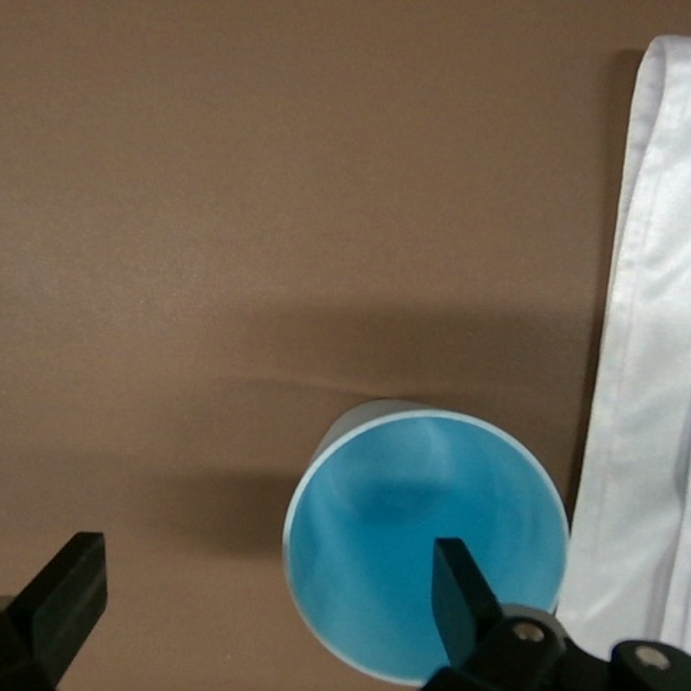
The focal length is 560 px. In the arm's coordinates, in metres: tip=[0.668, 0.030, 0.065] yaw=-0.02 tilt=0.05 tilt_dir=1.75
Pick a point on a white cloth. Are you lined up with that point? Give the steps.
White cloth: at (664, 567)
Spot straight below the gripper: (282, 495)
Offset right in the image ≈ 0.159 m
Offset up in the image ≈ -0.033 m
Image right, in the arm's axes = (cos(yaw), sin(yaw)) = (cos(-0.02), sin(-0.02)) = (1.000, -0.020)
Image up, in the arm's axes = (-sin(yaw), cos(yaw)) = (0.020, 1.000)
Move = offset right * image right + offset up * image up = 0.159 * (1.000, -0.020) + (-0.033) * (0.020, 1.000) = (0.158, -0.036) m
New position = tip + move = (0.668, 0.030) + (0.158, -0.036) = (0.826, -0.006) m
Distance to move = sqrt(0.158^2 + (-0.036)^2) = 0.162 m
Lined up (within 0.02 m)? 0.162 >= 0.02, so no
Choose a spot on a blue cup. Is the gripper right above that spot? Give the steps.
Blue cup: at (402, 475)
Spot straight below the gripper: (282, 495)
Offset right in the image ≈ 0.050 m
Offset up in the image ≈ 0.008 m
Image right, in the arm's axes = (cos(yaw), sin(yaw)) = (cos(-0.02), sin(-0.02)) = (1.000, -0.020)
Image up, in the arm's axes = (-sin(yaw), cos(yaw)) = (0.020, 1.000)
Move = offset right * image right + offset up * image up = 0.050 * (1.000, -0.020) + 0.008 * (0.020, 1.000) = (0.050, 0.007) m
New position = tip + move = (0.668, 0.030) + (0.050, 0.007) = (0.718, 0.037) m
Distance to move = sqrt(0.050^2 + 0.007^2) = 0.050 m
Lined up (within 0.02 m)? 0.050 >= 0.02, so no
